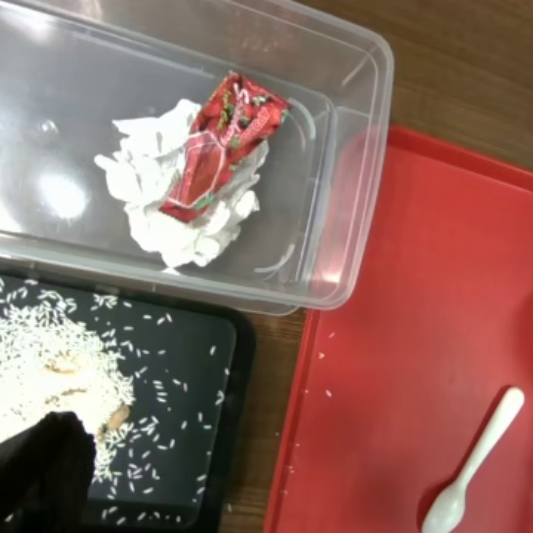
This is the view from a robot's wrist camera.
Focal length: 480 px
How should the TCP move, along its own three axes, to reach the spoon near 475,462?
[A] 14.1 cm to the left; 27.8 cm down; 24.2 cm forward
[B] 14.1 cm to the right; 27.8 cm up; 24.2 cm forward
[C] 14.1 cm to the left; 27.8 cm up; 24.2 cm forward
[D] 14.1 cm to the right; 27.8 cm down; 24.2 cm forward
[D] 14.1 cm to the right; 27.8 cm down; 24.2 cm forward
